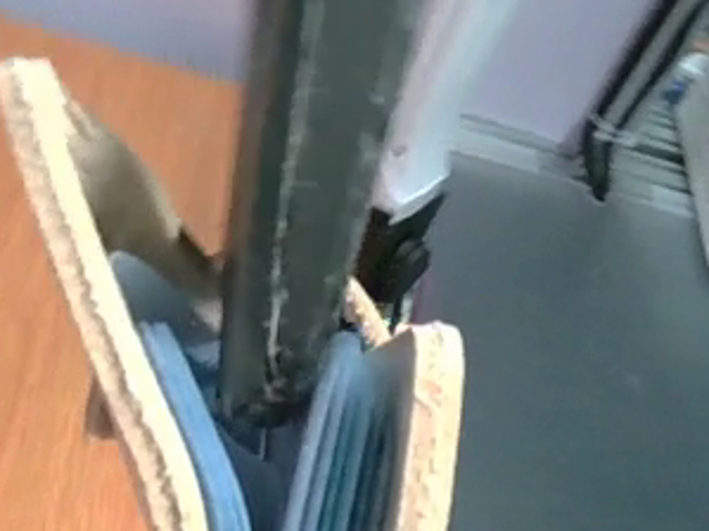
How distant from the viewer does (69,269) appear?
6.5cm

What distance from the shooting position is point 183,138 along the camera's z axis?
2.446 feet

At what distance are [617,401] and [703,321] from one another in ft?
0.507

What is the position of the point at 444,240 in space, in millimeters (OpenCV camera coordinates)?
(70, -18, 761)

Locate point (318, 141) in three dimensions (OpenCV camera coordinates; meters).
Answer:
(-0.003, -0.009, 0.067)

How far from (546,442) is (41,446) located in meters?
0.340

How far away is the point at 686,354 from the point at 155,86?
0.485 metres

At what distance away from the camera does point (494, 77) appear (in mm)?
868

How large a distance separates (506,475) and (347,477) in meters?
0.569

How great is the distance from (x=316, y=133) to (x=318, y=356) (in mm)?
19

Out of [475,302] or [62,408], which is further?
[475,302]

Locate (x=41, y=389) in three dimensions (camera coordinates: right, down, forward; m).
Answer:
(-0.187, 0.074, 0.536)

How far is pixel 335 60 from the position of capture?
0.064 m

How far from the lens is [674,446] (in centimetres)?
68.8

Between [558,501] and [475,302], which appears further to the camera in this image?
[475,302]

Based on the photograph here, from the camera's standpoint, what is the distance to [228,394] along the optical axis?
0.076 meters

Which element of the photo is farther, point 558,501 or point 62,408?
point 558,501

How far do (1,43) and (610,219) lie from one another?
0.546 m

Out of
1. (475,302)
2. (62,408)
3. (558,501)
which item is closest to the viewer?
(62,408)

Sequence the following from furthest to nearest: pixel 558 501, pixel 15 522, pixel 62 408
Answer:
pixel 558 501 → pixel 62 408 → pixel 15 522

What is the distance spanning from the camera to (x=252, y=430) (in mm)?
75

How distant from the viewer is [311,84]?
0.213 ft

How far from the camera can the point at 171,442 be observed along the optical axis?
0.202ft
